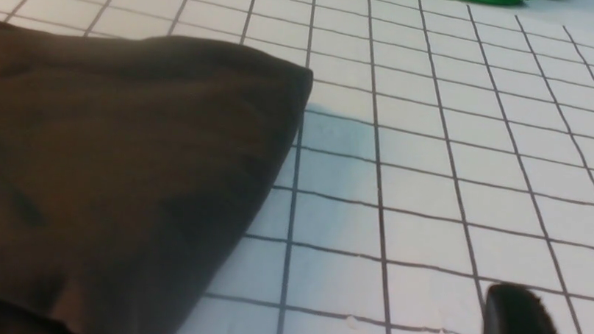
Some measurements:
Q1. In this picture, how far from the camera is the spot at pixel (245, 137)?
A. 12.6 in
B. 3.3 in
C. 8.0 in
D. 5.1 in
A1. A

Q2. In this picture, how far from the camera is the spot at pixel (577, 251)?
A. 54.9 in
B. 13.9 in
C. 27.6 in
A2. B

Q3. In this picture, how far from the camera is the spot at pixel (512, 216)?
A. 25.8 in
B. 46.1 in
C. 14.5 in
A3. C

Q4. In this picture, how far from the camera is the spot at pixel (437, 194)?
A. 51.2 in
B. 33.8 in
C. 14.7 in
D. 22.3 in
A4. C

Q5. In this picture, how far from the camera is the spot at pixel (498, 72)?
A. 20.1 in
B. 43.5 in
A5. A

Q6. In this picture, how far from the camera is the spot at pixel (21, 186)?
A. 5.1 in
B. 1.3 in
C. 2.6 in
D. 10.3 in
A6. D

